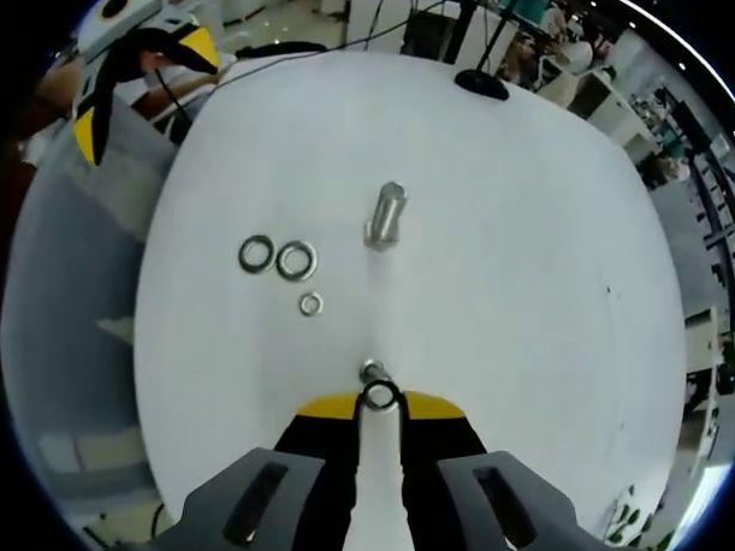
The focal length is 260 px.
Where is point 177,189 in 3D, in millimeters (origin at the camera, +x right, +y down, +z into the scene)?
(-218, -99, 220)

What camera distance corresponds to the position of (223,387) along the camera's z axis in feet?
0.555

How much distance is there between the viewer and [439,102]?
30.2 cm

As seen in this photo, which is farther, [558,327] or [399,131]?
[399,131]

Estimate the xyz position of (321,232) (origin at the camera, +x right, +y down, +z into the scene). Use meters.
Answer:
(-0.040, -0.037, 0.218)

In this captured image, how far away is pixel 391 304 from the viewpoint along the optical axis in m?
0.205

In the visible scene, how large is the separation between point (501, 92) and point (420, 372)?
47.6 cm

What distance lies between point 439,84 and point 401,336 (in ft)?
1.299

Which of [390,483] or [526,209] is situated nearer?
[390,483]

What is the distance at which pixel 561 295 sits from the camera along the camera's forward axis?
227mm

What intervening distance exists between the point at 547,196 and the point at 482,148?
0.363 ft

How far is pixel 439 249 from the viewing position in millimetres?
224

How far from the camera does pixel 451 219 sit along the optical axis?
9.30 inches

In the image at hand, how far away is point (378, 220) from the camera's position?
0.190 m

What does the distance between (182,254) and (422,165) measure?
0.866 ft

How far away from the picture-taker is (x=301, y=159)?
24.1cm

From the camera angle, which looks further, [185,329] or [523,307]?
[523,307]
